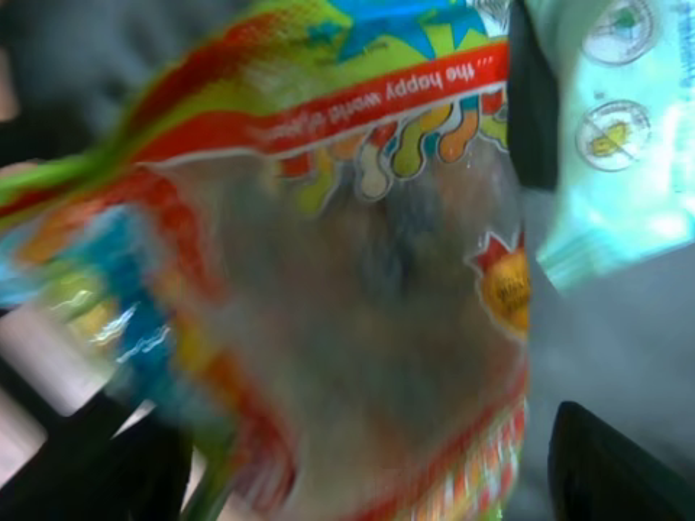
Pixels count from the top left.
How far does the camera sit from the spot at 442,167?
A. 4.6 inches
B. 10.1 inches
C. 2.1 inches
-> A
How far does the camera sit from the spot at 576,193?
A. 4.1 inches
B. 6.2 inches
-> A
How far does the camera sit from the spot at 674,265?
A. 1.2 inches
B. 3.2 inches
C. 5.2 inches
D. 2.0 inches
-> C
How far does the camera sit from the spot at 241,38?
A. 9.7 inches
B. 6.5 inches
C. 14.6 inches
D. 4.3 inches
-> D
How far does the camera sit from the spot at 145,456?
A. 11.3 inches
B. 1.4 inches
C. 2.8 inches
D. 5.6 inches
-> C
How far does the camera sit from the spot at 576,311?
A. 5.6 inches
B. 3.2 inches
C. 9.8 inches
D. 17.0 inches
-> A
